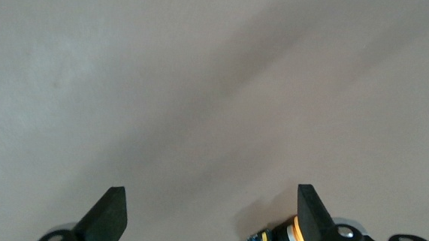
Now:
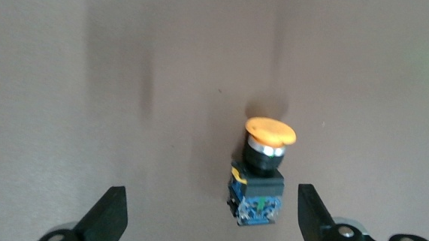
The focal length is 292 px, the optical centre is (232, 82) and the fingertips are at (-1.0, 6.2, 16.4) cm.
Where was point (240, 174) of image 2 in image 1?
out of view
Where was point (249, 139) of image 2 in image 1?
[289, 226]
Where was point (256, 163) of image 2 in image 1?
out of view
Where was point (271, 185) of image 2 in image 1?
out of view
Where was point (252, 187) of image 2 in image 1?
out of view
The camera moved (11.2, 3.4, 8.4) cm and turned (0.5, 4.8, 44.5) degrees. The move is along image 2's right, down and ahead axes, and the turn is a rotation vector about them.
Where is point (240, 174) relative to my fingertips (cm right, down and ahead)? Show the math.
In image 1: out of view, so can't triangulate
Estimated depth ≈ 22.1 cm
Right of the camera = (x − centre x) × depth ÷ focal length = (240 − 232) × 22.1 ÷ 292 = 0.6 cm
Down from the camera = (y − centre y) × depth ÷ focal length = (174 − 82) × 22.1 ÷ 292 = 7.0 cm
From the fingertips = (right, down, depth) − fingertips = (0.6, 7.0, 22.1) − (-1.0, 6.2, 16.4) = (1.6, 0.8, 5.7) cm
Between the fingers? no
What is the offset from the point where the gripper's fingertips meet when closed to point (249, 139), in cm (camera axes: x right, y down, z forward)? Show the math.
In image 1: (289, 226)
Lens distortion: small
Without the rotation = (289, 226) rotated by (-0.5, -4.8, -44.5) degrees = (349, 154)
Parallax in x = 349 − 249 = 100 px
Pixels from centre = 349 − 232 = 117 px
Depth = (focal length × move right − pixels from centre × move ahead) ÷ parallax = (292 × 11.2 − 117 × 8.4) ÷ 100 = (3270.4 − 982.8) ÷ 100 = 2287.6 ÷ 100 = 22.9 cm
Right of the camera = (x − centre x) × depth ÷ focal length = (249 − 232) × 22.9 ÷ 292 = 1.3 cm
Down from the camera = (y − centre y) × depth ÷ focal length = (139 − 82) × 22.9 ÷ 292 = 4.5 cm
From the fingertips = (right, down, depth) − fingertips = (1.3, 4.5, 22.9) − (-1.0, 6.2, 16.4) = (2.3, -1.7, 6.5) cm
Between the fingers? no
